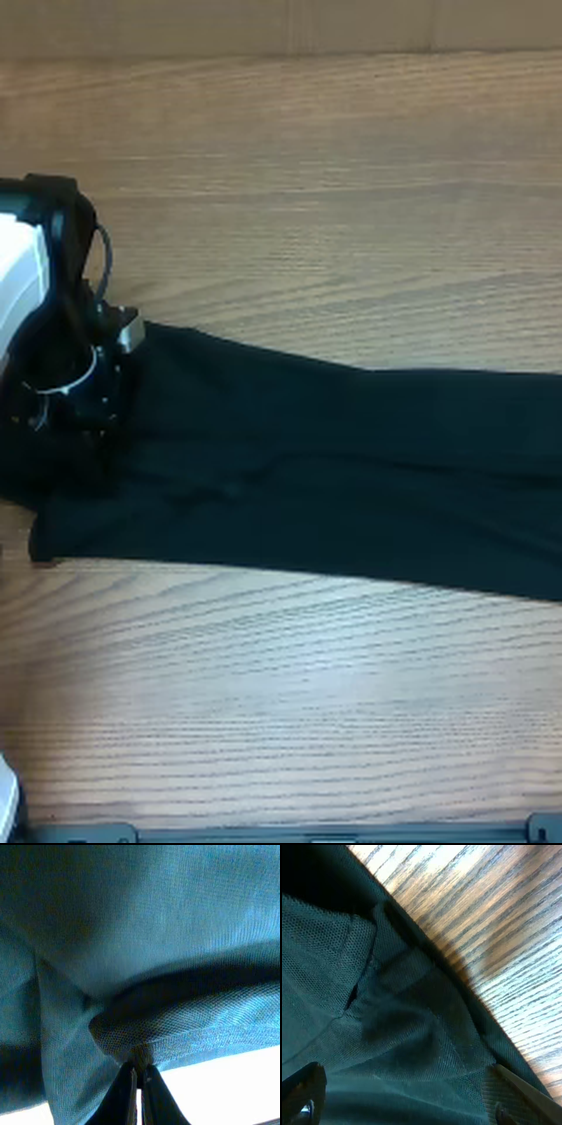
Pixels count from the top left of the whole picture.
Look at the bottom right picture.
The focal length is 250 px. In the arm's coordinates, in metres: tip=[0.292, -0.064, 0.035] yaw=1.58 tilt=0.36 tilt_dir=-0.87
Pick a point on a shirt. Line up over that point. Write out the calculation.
Shirt: pixel (312, 985)
Where the gripper would land: (422, 1019)
Offset right in the image ≈ -0.054 m
Offset up in the image ≈ 0.010 m
Image right, in the arm's axes = (cos(yaw), sin(yaw)) = (cos(1.58), sin(1.58)) = (-0.009, 1.000)
Image up, in the arm's axes = (-sin(yaw), cos(yaw)) = (-1.000, -0.009)
Move = offset right · image right + offset up · image up = -0.054 · (-0.009, 1.000) + 0.010 · (-1.000, -0.009) = (-0.010, -0.054) m
New position = tip + move = (0.292, -0.064) + (-0.010, -0.054) = (0.282, -0.118) m
Distance to move = √((-0.010)² + (-0.054)²) = 0.055 m
Lined up before the move (within 0.02 m)? 0.055 ≥ 0.02, so no
